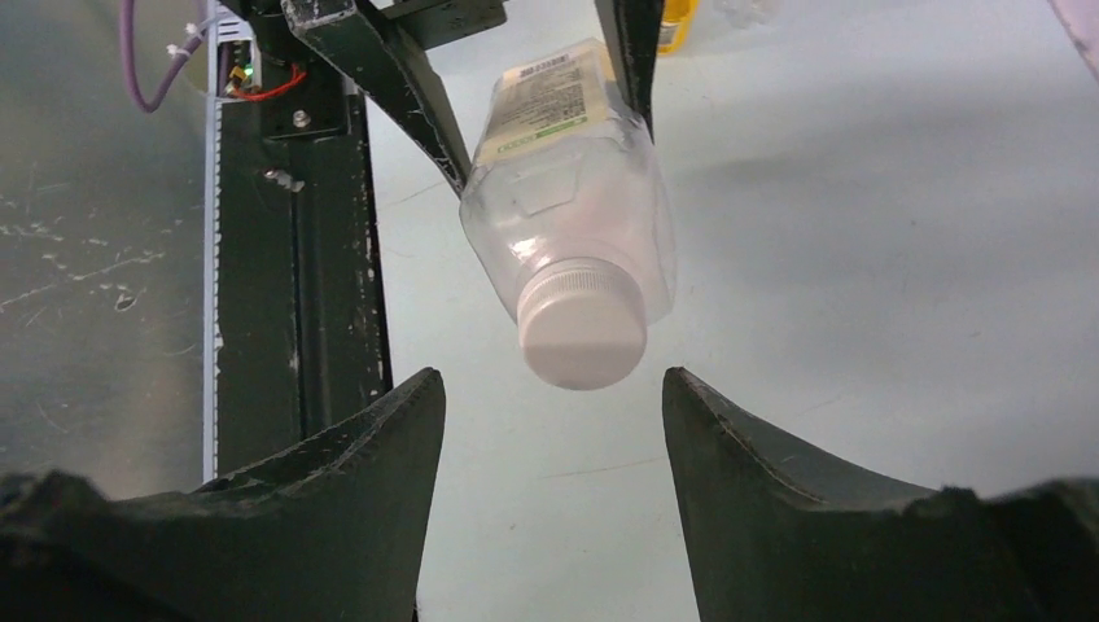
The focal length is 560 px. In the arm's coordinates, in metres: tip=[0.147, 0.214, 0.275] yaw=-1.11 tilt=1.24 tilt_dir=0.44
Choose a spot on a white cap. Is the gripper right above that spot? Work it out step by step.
White cap: pixel (582, 303)
Spot straight below the gripper: (537, 465)
Offset right in the picture ~ 0.009 m
Offset up in the picture ~ 0.023 m
Picture right, in the arm's axes = (cos(yaw), sin(yaw)) = (cos(-1.11), sin(-1.11)) = (0.445, -0.896)
Picture up, in the arm's axes = (-sin(yaw), cos(yaw)) = (0.896, 0.445)
Move = offset right * picture right + offset up * picture up = 0.009 * (0.445, -0.896) + 0.023 * (0.896, 0.445) = (0.025, 0.002) m
New position = tip + move = (0.147, 0.214) + (0.025, 0.002) = (0.172, 0.216) m
Distance to move = sqrt(0.025**2 + 0.002**2) = 0.025 m
Lined up (within 0.02 m)? 0.025 >= 0.02, so no
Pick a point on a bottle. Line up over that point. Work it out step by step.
Bottle: pixel (566, 219)
Spot straight below the gripper: (537, 465)
Offset right in the picture ~ 0.005 m
Offset up in the picture ~ 0.055 m
Picture right, in the arm's axes = (cos(yaw), sin(yaw)) = (cos(-1.11), sin(-1.11)) = (0.445, -0.896)
Picture up, in the arm's axes = (-sin(yaw), cos(yaw)) = (0.896, 0.445)
Move = offset right * picture right + offset up * picture up = 0.005 * (0.445, -0.896) + 0.055 * (0.896, 0.445) = (0.052, 0.020) m
New position = tip + move = (0.147, 0.214) + (0.052, 0.020) = (0.199, 0.234) m
Distance to move = sqrt(0.052**2 + 0.020**2) = 0.056 m
Lined up before moving (within 0.02 m)? 0.056 >= 0.02, so no
